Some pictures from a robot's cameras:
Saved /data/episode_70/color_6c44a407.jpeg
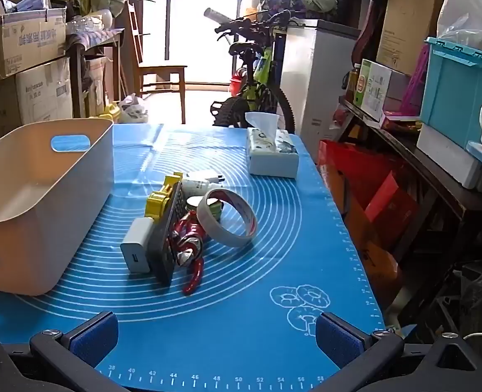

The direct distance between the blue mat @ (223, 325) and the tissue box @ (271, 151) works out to 34.4 cm.
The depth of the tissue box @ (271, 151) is 55.3 cm.
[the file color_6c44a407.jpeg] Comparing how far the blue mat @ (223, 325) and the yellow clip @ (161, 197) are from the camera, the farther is the yellow clip.
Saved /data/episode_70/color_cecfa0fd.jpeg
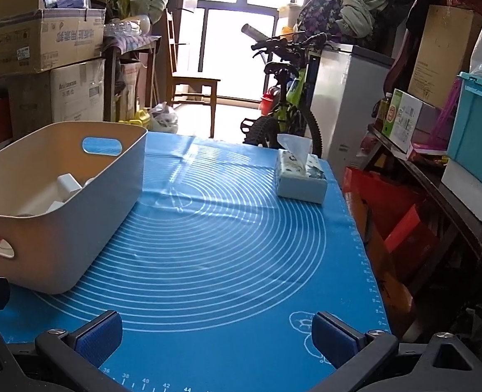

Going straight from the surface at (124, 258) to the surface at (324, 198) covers 37.0 cm.
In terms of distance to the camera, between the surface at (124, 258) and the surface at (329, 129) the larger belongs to the surface at (329, 129).
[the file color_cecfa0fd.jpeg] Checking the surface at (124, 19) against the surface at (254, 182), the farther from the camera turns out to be the surface at (124, 19).
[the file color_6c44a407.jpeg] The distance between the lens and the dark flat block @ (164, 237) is 32.5 cm.
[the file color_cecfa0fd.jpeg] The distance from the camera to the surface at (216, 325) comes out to 30.1 cm.
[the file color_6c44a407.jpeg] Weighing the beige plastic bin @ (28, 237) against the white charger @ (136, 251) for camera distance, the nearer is the beige plastic bin.
